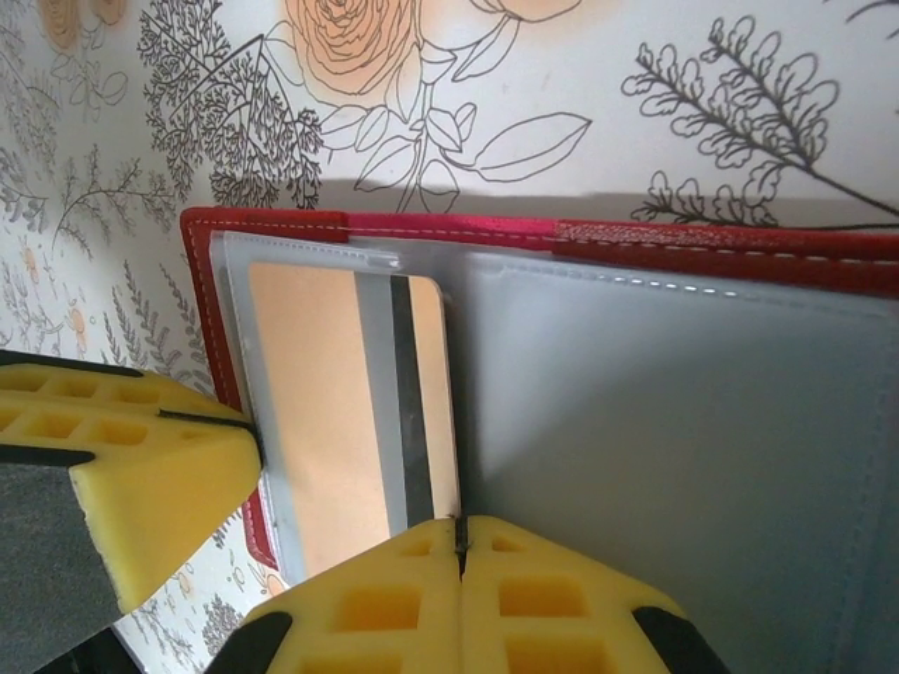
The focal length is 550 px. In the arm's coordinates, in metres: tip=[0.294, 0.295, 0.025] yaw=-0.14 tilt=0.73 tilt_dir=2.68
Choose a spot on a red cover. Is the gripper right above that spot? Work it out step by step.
Red cover: at (829, 260)
Where the gripper would land: (486, 527)
Gap right in the picture ≈ 0.046 m
Gap up in the picture ≈ 0.050 m
Picture right, in the arm's axes = (cos(yaw), sin(yaw)) = (cos(-0.14), sin(-0.14)) = (0.990, -0.140)
Picture up, in the arm's axes = (-sin(yaw), cos(yaw)) = (0.140, 0.990)
Move = gap right × picture right + gap up × picture up = 0.046 × (0.990, -0.140) + 0.050 × (0.140, 0.990) = (0.053, 0.043) m
Target = tip + move = (0.294, 0.295) + (0.053, 0.043) = (0.347, 0.338) m
Length of the move = √(0.053² + 0.043²) = 0.068 m
Lined up (within 0.02 m)? 0.068 ≥ 0.02, so no
